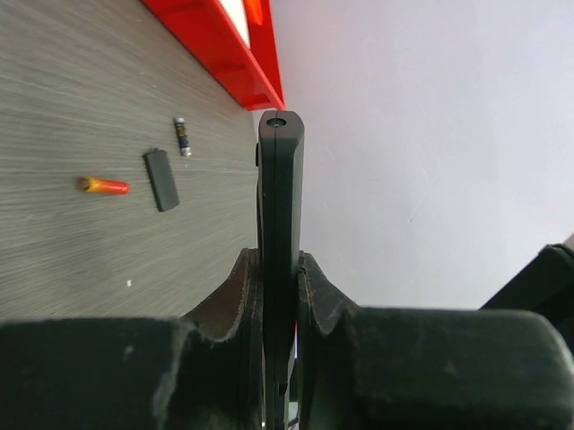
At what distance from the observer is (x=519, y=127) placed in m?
0.726

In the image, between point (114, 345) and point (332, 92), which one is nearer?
point (114, 345)

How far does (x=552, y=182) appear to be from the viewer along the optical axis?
72.6 centimetres

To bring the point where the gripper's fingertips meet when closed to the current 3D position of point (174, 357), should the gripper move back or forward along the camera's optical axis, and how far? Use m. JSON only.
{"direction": "back", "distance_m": 0.115}

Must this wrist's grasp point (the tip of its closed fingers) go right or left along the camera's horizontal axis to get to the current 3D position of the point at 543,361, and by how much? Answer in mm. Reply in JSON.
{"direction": "right", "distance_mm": 27}

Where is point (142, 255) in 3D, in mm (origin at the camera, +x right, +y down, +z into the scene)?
(-123, 33, 297)

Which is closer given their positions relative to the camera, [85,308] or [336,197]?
[85,308]

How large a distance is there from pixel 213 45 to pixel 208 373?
0.462 meters

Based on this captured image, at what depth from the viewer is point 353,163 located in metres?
0.778

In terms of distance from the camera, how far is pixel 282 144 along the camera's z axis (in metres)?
0.095

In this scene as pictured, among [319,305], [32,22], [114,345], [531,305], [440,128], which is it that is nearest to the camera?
[114,345]

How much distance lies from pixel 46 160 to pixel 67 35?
0.101m

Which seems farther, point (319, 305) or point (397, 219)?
point (397, 219)

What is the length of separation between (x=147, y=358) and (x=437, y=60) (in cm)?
85.0

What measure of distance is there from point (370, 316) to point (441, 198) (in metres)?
0.796

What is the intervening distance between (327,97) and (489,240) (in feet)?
1.539

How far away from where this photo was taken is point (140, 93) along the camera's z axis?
1.087ft

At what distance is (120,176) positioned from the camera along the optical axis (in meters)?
0.284

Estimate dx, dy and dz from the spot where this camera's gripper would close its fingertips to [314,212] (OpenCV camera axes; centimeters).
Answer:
(6.3, -2.8, 65.0)

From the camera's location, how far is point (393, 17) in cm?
74.1

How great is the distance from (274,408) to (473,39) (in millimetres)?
828

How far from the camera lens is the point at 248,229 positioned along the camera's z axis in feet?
2.009

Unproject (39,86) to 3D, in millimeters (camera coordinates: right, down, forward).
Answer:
(-155, -81, 217)

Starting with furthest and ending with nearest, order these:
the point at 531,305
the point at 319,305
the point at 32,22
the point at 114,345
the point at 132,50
the point at 132,50, the point at 32,22, the point at 531,305, the point at 319,305, the point at 114,345

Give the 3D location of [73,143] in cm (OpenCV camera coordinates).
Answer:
(-14.7, -5.0, 23.8)

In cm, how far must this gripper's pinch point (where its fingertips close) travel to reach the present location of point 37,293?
14.6

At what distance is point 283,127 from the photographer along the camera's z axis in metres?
0.101
